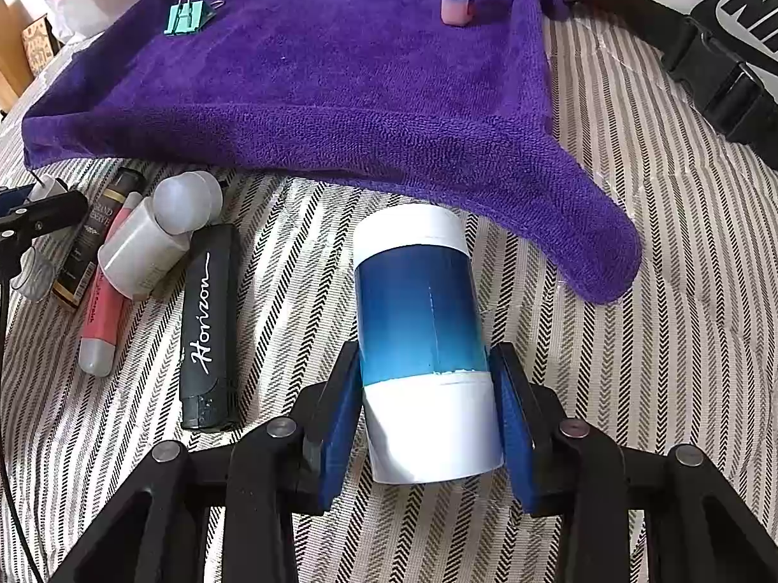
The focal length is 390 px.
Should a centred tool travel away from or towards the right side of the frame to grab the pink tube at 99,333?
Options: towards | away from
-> away from
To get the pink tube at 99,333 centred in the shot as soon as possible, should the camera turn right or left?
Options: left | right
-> left
